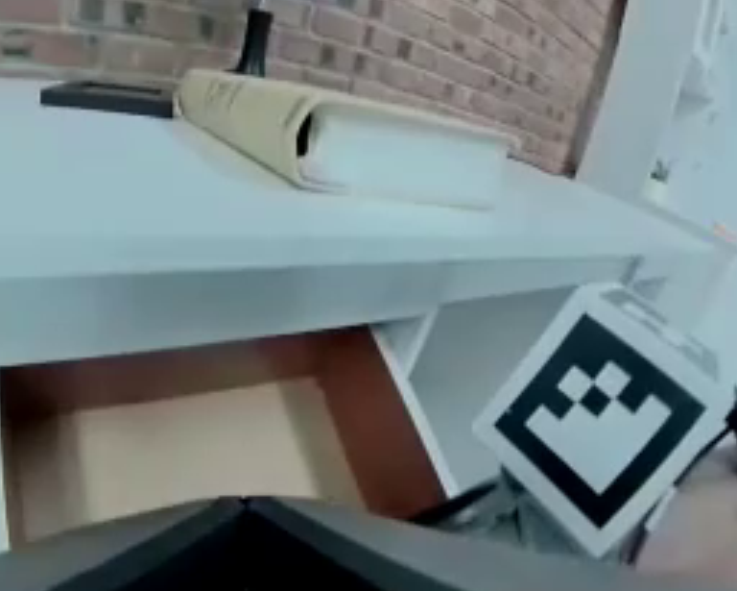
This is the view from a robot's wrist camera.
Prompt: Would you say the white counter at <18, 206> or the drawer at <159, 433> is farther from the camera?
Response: the drawer

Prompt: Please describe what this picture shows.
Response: The picture shows a white desk with a thick book on top and an open, empty drawer below, in front of a brick wall, with a marker-covered cube at the right.

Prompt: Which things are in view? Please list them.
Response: Desk, open drawer, thick book, flat dark object, brick wall, marker cube

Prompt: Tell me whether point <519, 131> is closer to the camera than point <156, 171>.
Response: no

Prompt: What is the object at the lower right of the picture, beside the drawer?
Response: It is a white cube bearing a black-and-white square marker.

